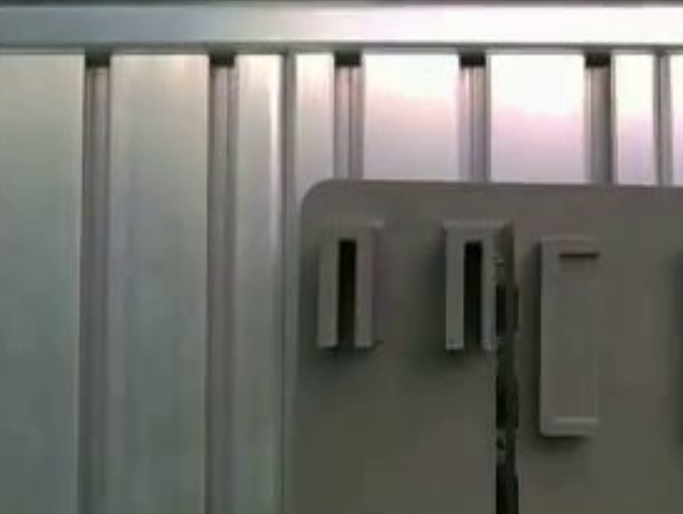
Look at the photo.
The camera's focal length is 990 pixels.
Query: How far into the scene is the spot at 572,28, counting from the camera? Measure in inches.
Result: Approximately 12.0 in.
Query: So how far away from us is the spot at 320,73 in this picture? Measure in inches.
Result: Roughly 12.3 in from the viewpoint.
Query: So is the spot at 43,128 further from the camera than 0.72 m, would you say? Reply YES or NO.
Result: NO.
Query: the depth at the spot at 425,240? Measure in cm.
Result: 30.1 cm or so.
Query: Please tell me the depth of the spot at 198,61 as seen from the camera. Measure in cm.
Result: The camera is 31.5 cm from the spot at 198,61.
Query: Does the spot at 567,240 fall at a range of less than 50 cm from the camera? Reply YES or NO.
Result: YES.
